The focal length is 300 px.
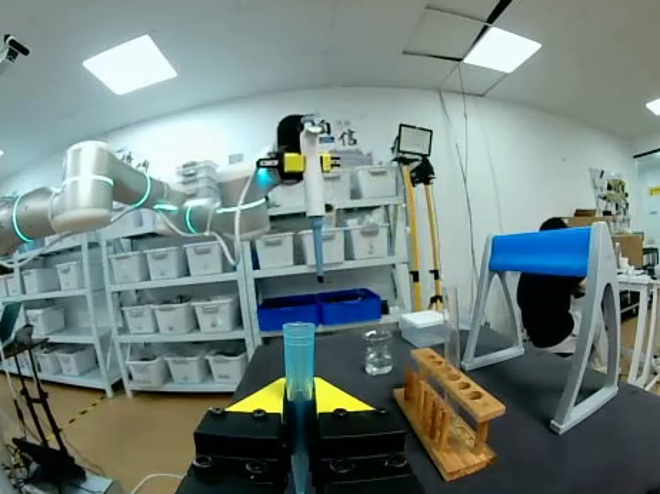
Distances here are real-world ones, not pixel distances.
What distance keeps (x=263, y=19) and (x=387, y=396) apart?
2.211 m

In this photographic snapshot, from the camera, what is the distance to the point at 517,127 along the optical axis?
2.864m

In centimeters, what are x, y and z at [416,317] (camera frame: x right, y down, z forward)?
(24.1, 19.0, 79.4)

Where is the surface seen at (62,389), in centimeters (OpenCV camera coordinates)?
(-259.7, 134.4, 181.0)

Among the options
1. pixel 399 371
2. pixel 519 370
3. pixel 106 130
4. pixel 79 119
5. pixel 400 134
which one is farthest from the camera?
pixel 106 130

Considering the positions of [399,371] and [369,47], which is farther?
[369,47]

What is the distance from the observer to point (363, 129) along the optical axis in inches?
105.78

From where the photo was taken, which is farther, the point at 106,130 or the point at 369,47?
the point at 106,130

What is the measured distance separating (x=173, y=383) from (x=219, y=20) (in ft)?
8.890

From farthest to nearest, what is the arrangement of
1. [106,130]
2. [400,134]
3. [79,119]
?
[106,130]
[79,119]
[400,134]

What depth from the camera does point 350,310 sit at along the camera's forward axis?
200.0 centimetres

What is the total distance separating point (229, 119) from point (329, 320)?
81.02 inches

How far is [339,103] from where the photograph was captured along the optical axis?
8.802 feet

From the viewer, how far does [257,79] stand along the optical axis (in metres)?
2.364

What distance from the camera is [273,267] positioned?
207.5 cm

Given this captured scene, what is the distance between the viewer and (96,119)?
85.80 inches

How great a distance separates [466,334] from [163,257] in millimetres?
2051

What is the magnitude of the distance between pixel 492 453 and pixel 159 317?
226.4cm

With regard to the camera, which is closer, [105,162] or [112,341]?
[105,162]

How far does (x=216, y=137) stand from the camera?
2572mm

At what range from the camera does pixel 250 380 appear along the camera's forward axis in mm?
611

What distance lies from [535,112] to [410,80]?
1.834 metres

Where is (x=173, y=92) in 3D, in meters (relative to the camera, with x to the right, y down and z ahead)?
(-1.382, -1.465, 2.236)
